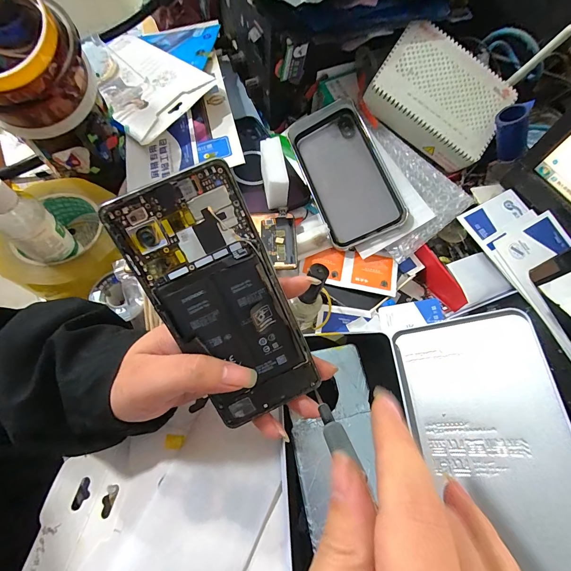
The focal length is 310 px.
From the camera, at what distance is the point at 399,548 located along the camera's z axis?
3.49 inches

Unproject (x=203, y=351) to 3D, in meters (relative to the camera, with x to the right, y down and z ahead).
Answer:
(-0.050, 0.040, 0.187)

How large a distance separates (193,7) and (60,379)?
2.497 ft

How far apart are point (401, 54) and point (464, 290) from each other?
0.25 m

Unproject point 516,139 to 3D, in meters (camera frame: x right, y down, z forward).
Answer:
(0.240, -0.152, 0.317)

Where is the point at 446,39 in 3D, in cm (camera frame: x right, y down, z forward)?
(17.3, -26.3, 32.7)

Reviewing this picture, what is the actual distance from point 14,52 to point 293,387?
0.33 metres

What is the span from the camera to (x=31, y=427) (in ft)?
0.64

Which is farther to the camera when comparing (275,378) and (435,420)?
(435,420)

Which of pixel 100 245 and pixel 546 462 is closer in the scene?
pixel 546 462

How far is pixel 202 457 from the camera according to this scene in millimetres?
247

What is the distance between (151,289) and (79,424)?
106 mm

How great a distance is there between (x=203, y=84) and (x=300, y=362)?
0.35 metres

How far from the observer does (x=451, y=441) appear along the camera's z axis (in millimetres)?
236

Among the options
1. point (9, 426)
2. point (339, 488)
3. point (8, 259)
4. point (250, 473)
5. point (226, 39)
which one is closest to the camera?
point (339, 488)

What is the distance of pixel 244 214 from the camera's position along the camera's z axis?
0.18 m

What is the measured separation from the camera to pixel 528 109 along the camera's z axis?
302mm

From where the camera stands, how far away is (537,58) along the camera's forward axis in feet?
1.01

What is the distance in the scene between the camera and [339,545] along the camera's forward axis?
110 mm

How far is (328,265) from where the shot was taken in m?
0.32

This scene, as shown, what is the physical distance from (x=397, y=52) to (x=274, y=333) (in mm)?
321

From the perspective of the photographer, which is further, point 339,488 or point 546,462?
point 546,462

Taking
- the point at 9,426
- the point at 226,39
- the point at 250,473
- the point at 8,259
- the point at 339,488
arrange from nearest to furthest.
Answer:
the point at 339,488 < the point at 9,426 < the point at 250,473 < the point at 8,259 < the point at 226,39
